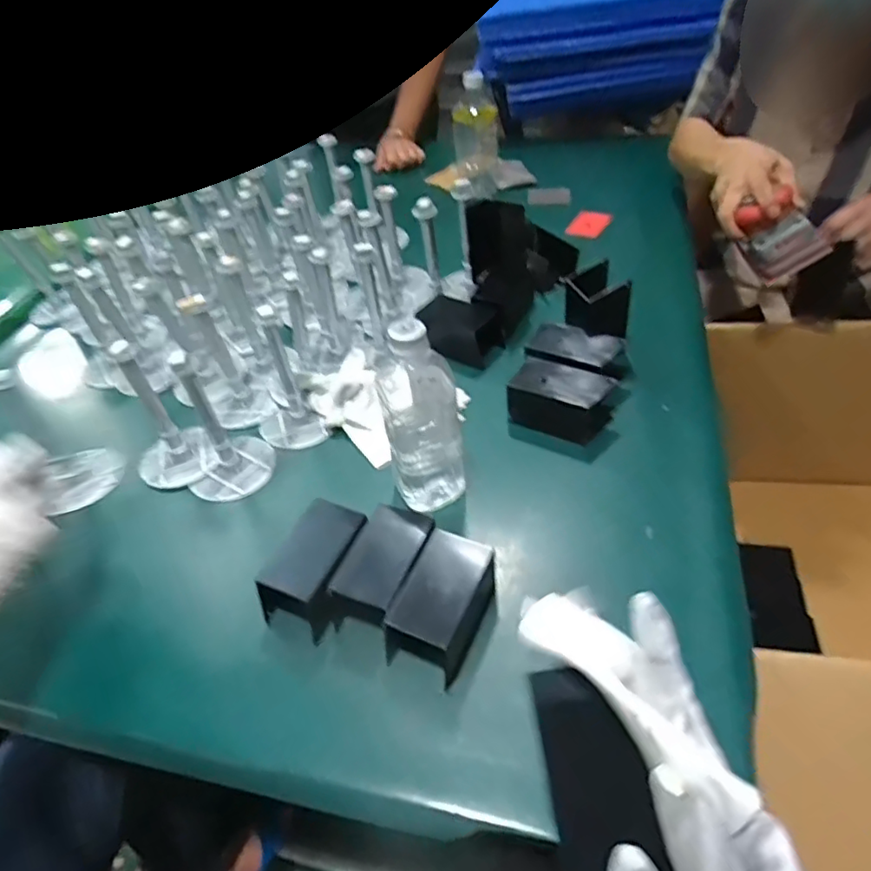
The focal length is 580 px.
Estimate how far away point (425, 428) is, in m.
0.505
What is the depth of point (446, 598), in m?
0.442
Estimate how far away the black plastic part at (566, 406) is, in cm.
63.7
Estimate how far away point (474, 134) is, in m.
1.004
